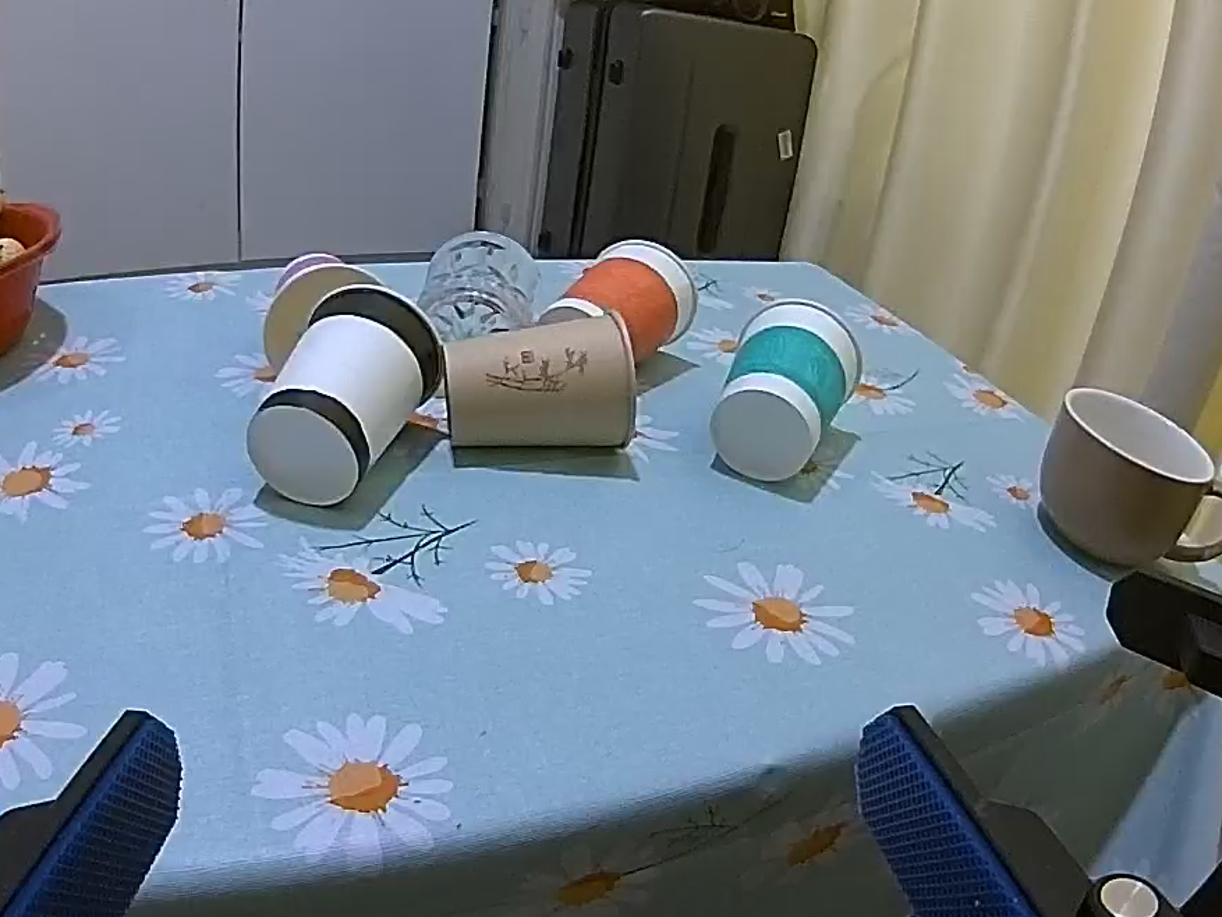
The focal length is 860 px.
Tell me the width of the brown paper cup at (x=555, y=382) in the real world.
0.059 m
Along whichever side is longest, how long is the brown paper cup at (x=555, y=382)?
It measures roughly 0.089 m.
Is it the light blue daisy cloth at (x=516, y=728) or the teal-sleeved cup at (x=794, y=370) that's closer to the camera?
The light blue daisy cloth is nearer.
